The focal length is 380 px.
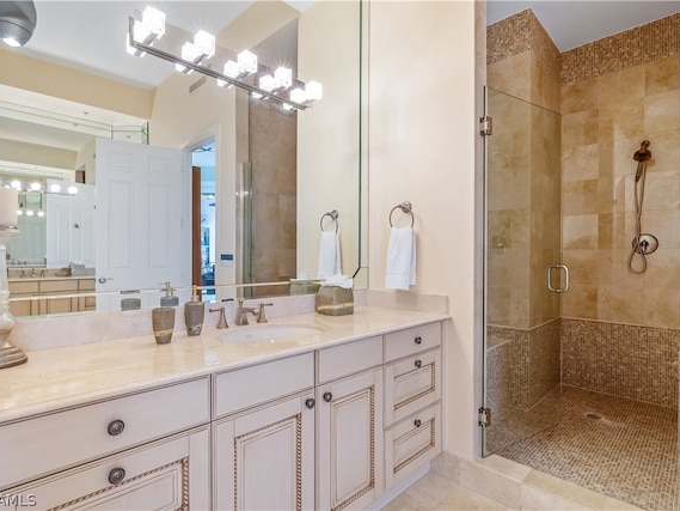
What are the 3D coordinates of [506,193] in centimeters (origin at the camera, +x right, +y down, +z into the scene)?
(95, -36, 221)

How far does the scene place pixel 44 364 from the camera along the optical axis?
1084 millimetres

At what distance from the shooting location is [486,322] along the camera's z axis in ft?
6.53

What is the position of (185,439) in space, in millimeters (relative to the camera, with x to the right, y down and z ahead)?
(-423, 504, 1037)

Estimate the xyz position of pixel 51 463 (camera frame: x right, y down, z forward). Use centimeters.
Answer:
(-64, 46, 84)

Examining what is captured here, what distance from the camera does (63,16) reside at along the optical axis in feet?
4.36

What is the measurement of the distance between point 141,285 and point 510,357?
6.58 feet

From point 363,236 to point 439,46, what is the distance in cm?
111

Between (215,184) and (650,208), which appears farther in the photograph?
(650,208)

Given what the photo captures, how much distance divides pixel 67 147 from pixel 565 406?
3284mm

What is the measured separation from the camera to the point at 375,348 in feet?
5.24

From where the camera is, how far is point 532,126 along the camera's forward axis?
2.58 meters

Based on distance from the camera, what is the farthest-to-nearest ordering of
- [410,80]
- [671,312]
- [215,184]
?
[671,312] → [410,80] → [215,184]

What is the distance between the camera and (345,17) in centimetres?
242

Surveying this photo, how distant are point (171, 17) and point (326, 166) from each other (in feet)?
3.52

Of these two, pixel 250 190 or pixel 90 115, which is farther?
pixel 250 190

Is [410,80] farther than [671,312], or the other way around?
[671,312]

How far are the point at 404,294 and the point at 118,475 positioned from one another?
1574mm

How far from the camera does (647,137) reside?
2.86 m

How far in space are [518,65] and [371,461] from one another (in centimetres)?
272

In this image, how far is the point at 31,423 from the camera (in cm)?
81

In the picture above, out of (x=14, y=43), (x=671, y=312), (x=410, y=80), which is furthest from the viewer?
(x=671, y=312)

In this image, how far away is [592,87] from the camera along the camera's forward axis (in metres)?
3.09
